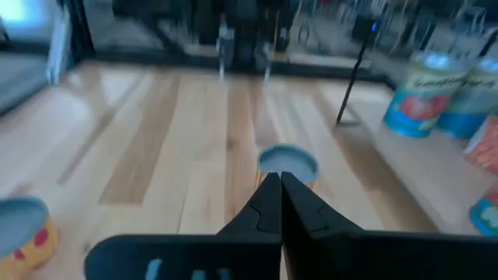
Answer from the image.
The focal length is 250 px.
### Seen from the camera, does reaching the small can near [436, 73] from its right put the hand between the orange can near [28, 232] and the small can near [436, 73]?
no

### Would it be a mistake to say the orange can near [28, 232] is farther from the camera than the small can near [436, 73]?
yes

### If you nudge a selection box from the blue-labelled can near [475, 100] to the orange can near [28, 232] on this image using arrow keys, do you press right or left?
left

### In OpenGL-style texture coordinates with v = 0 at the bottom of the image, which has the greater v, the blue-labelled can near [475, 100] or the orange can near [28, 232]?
the blue-labelled can

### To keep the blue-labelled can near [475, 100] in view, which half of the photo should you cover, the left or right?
left

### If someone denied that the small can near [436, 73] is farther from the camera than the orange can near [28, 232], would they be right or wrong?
wrong

